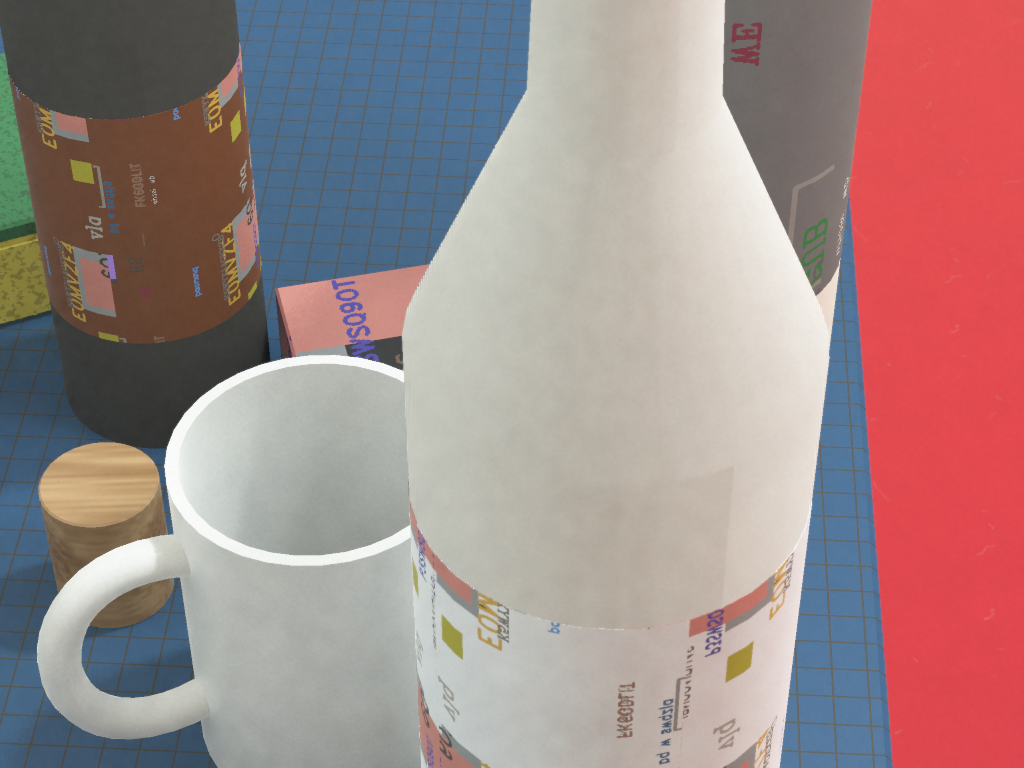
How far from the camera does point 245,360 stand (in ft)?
2.145

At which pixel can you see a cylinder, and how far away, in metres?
(103, 518), 0.583 metres

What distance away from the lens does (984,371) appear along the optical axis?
78.79 inches

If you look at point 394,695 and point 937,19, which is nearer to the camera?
point 394,695

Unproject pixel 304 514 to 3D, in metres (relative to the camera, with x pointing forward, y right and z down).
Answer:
(0.584, -0.052, 0.033)

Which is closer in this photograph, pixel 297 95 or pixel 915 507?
pixel 297 95

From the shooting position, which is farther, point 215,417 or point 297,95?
point 297,95

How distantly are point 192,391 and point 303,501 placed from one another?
8.0 cm

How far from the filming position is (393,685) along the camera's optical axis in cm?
53.7

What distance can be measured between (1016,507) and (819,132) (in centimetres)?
133.2

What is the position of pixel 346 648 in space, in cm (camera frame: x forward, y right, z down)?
(52.2, -3.7, 6.0)

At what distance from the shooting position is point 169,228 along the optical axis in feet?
1.989

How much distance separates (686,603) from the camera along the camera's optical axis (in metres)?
0.407

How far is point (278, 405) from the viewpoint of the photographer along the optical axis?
21.91 inches

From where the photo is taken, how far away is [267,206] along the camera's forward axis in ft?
2.425

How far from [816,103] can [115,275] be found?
7.46 inches

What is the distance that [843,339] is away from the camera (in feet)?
2.269

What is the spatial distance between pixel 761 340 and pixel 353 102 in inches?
16.32
